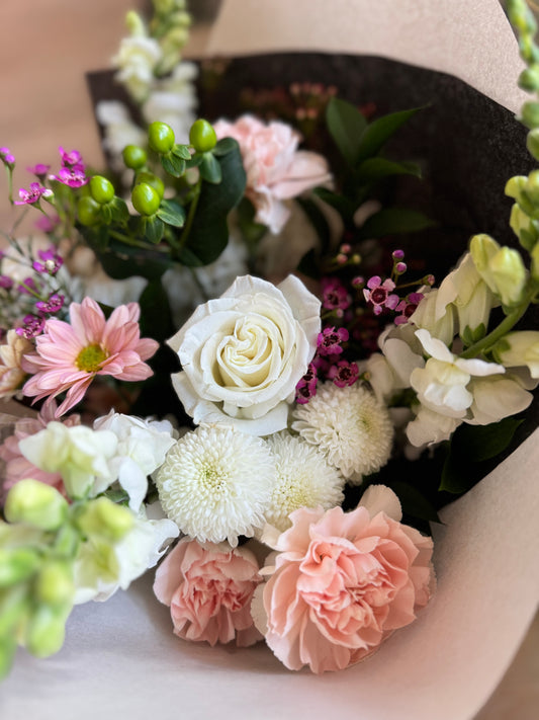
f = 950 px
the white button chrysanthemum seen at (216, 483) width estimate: 0.05 m
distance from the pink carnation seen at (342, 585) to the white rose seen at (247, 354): 0.10 m
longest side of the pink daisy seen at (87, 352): 0.05 m
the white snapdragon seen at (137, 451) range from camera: 0.36 m
